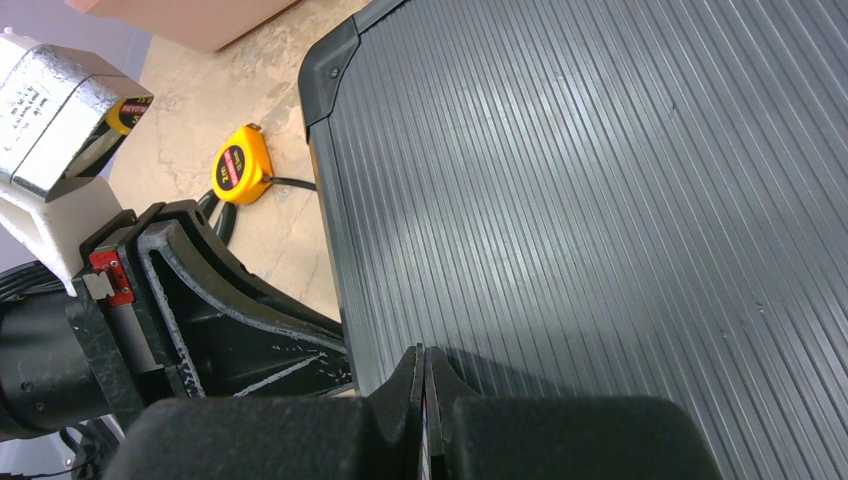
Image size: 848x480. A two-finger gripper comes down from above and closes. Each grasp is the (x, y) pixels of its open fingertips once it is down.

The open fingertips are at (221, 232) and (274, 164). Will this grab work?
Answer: No

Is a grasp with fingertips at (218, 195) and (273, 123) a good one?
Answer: Yes

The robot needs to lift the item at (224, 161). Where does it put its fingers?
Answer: [[226, 211], [277, 140]]

